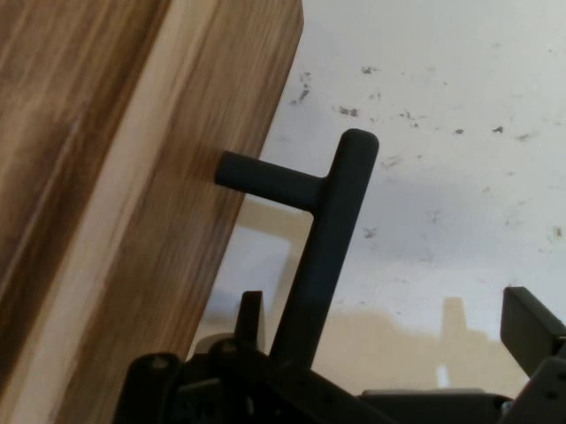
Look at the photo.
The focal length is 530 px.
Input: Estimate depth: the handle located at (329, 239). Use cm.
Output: around 18.8 centimetres
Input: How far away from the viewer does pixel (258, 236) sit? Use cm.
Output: around 26.8 centimetres
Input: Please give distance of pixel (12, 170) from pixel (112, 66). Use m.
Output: around 0.036 metres
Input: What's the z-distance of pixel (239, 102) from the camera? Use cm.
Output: around 21.7 centimetres
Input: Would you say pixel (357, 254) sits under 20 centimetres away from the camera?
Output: no
